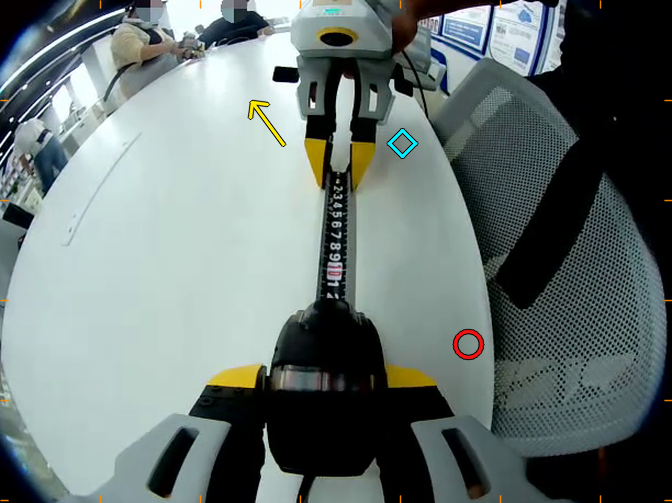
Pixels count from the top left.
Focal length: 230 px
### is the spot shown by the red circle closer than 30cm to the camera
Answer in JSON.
{"answer": true}

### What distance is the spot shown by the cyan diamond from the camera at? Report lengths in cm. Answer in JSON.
{"answer_cm": 28}

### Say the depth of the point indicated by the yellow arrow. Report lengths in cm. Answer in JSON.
{"answer_cm": 35}

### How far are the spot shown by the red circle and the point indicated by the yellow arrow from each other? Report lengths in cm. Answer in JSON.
{"answer_cm": 48}

